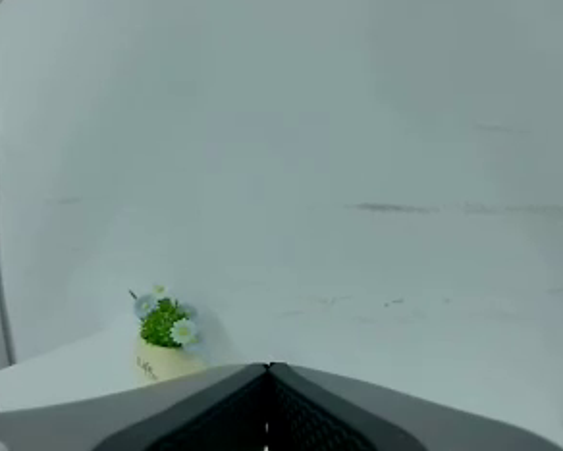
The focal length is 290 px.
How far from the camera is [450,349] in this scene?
0.362 meters

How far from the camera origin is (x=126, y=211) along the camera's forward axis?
21.68 inches

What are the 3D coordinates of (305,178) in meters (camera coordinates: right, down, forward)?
(0.036, -0.070, 0.424)

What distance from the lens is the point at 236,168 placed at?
46.2 cm

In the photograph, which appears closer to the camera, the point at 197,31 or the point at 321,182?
the point at 321,182

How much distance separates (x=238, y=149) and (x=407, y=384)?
1.472 ft

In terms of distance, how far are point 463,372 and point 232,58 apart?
616mm

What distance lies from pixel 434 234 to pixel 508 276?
118 mm

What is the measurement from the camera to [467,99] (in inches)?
13.45

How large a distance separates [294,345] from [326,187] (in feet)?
0.824

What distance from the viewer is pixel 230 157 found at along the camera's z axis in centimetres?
46.5

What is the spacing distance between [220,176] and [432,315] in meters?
0.387

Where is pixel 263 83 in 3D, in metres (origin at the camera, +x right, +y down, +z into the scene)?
(-0.029, -0.229, 0.440)

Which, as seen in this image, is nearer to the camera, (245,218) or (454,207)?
(454,207)

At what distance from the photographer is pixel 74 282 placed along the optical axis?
628 millimetres

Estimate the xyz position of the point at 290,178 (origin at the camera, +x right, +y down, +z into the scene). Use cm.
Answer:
(1.3, -7.1, 43.2)

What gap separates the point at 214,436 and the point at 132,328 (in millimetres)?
601

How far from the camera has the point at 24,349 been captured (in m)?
0.767

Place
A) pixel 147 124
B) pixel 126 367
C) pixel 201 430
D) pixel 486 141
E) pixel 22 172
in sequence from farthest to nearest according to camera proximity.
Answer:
pixel 22 172, pixel 147 124, pixel 126 367, pixel 486 141, pixel 201 430

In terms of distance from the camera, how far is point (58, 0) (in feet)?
2.213

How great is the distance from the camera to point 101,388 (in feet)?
1.293

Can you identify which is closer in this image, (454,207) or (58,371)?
(454,207)

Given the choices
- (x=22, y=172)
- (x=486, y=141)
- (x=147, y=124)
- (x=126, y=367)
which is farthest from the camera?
(x=22, y=172)
